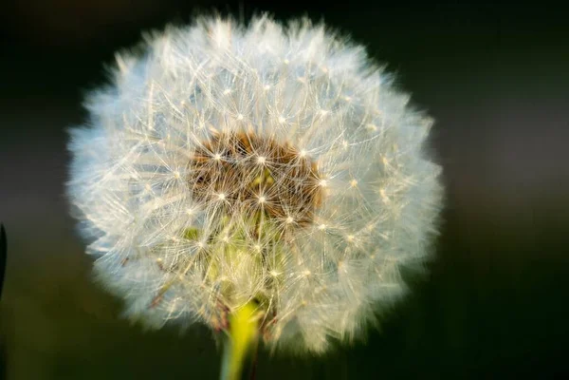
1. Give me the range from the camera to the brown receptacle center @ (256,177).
7 cm
